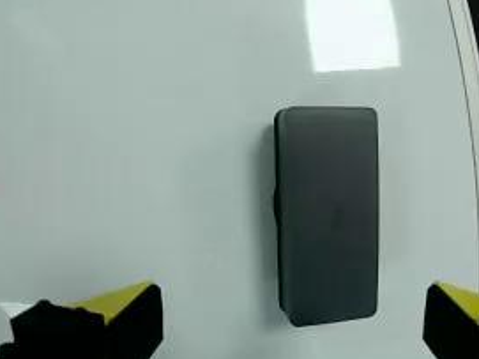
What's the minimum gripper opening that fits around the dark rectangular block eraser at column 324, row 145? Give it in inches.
2.0 in

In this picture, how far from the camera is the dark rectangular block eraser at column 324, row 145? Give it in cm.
17.7 cm

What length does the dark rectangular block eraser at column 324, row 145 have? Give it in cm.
10.7 cm

